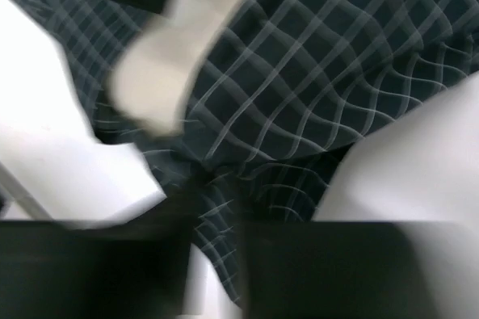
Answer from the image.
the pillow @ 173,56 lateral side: Left
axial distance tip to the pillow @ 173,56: 86 millimetres
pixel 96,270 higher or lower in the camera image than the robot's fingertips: Lower
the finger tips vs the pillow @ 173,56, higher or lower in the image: Lower
